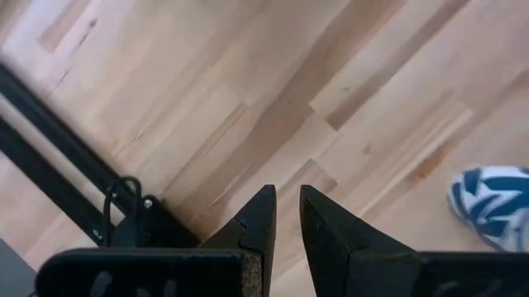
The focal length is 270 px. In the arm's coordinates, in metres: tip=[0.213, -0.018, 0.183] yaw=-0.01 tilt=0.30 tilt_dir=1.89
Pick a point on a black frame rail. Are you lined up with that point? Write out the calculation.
Black frame rail: pixel (50, 124)
Where the gripper would land: (293, 155)
Offset right in the image ≈ -0.289 m
Offset up in the image ≈ 0.038 m
Image right, in the arm's axes = (cos(yaw), sin(yaw)) = (cos(-0.01), sin(-0.01)) = (1.000, -0.010)
Image up, in the arm's axes = (-sin(yaw), cos(yaw)) = (0.010, 1.000)
Move = offset right * image right + offset up * image up = -0.289 * (1.000, -0.010) + 0.038 * (0.010, 1.000) = (-0.289, 0.041) m
Target = tip + move = (0.213, -0.018) + (-0.289, 0.041) = (-0.076, 0.023) m
Length of the move = sqrt((-0.289)^2 + 0.041^2) = 0.292 m
Lined up (within 0.02 m)? 0.292 >= 0.02, so no
